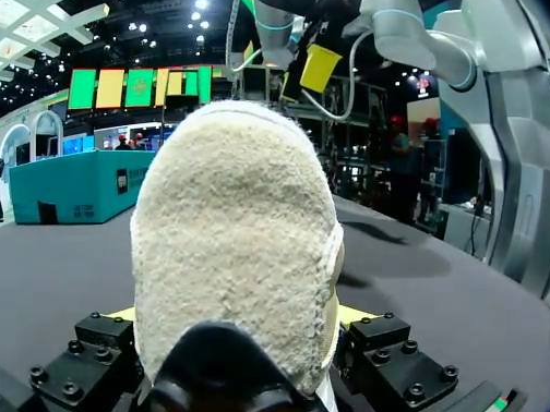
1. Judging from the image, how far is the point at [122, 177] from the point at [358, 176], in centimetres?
286.4 cm
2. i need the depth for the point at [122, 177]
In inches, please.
17.1 in
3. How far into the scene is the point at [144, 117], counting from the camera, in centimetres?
408.0 cm
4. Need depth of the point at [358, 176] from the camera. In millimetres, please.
2889 mm
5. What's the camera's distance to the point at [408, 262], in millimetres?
257 mm
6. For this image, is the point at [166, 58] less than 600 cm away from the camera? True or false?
True
